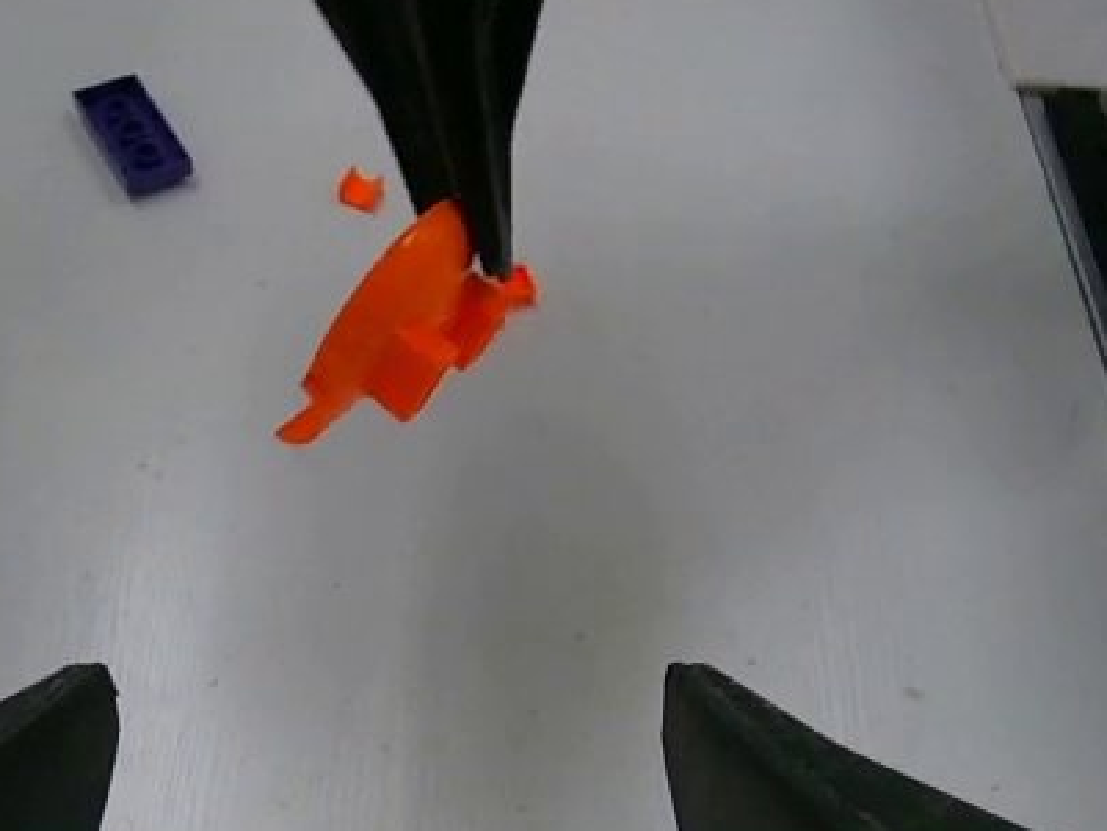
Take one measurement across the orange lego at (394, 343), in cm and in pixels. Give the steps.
Actual size ≈ 4.6 cm
Opposite edges: (299, 444), (470, 264)
Apparent size = √((470 - 299)² + (444 - 264)²) = 248 px
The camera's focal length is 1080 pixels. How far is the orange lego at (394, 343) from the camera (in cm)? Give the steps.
Distance = focal length × actual size / apparent size = 1080 × 4.6 / 248 = 20.0 cm
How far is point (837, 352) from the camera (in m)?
0.468
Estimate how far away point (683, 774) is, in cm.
13.8
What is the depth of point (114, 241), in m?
0.467
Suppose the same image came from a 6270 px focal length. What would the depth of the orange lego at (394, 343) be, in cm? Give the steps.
Distance = focal length × actual size / apparent size = 6270 × 4.6 / 248 = 116.3 cm
